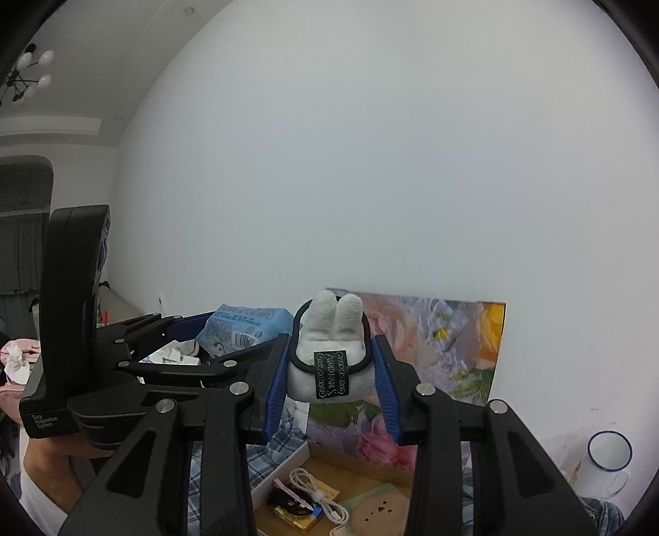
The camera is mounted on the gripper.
Relative to the point at (297, 341), the point at (509, 238) is further back by 0.18 m.
From the lens, the point at (506, 260) is about 0.29 m away.
The distance from the camera to the point at (233, 331) is 0.16 m.
Straight-line distance, the point at (506, 260) to the point at (482, 342): 0.12 m.
